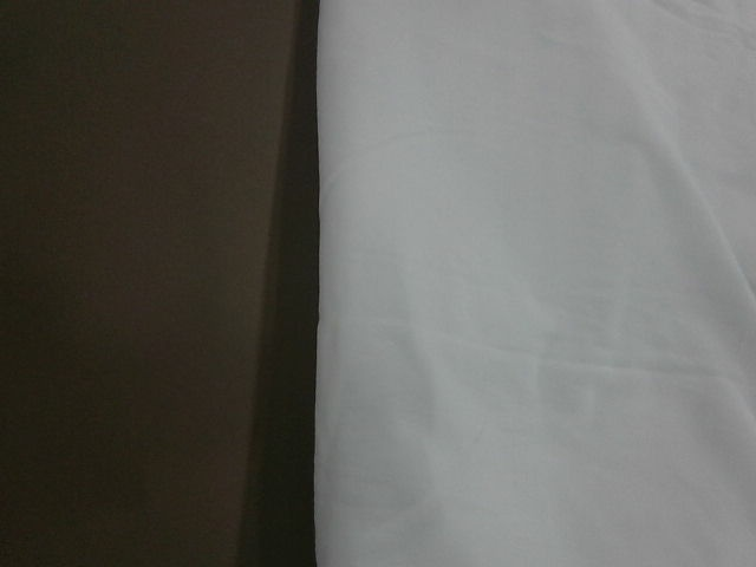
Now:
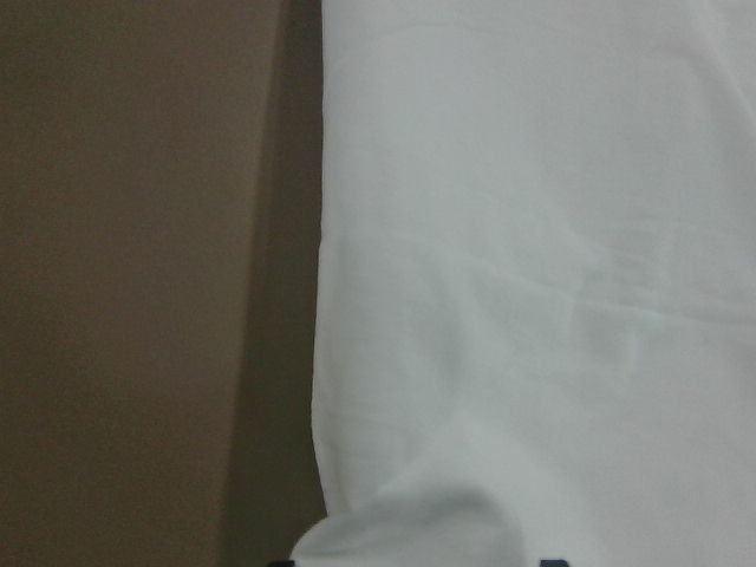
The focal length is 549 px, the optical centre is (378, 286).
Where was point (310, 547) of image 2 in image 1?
out of view
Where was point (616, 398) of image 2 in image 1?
[577, 445]
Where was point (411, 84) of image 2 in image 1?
[392, 185]
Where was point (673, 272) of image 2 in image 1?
[627, 331]
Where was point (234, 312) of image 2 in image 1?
[248, 388]
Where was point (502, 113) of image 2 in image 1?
[472, 203]
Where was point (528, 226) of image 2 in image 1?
[496, 299]
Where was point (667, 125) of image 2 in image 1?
[619, 202]
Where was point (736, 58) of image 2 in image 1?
[682, 134]
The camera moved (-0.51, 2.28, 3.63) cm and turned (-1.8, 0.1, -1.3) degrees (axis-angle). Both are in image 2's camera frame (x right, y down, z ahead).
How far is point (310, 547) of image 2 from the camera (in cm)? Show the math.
In image 1: out of view, so can't triangulate
Depth ~ 15.5 cm
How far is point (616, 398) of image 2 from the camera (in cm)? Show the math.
In image 1: (577, 445)
Lens distortion: small
Corrected for the turn = (577, 445) rotated by (1.8, -0.1, 1.3) degrees = (571, 431)
Shift in x = 571 - 616 = -45 px
Pixels from centre = 571 - 378 = 193 px
Depth = (focal length * move right - pixels from centre * move ahead) / shift = (549 * (-0.51) - 193 * 3.63) / (-45) = (-279.99 - 700.59) / (-45) = -980.58 / (-45) = 21.8 cm
